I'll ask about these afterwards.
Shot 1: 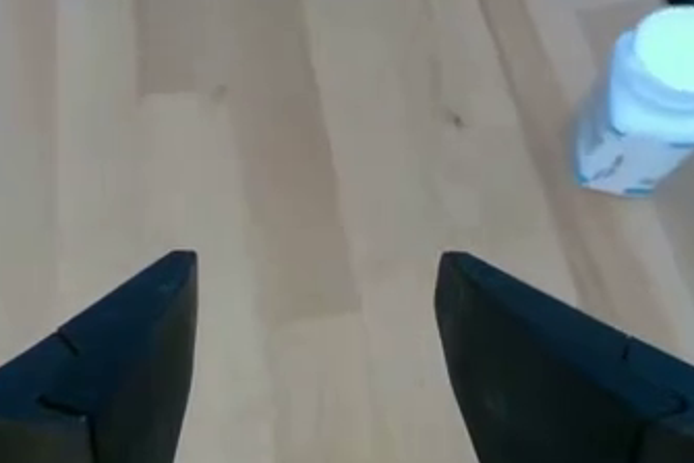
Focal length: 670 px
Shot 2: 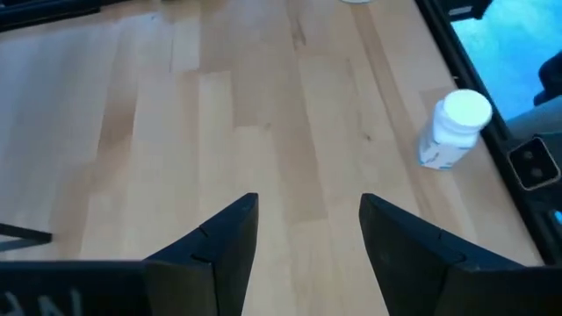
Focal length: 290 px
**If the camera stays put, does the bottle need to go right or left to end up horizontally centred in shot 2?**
left

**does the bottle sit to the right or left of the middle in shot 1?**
right

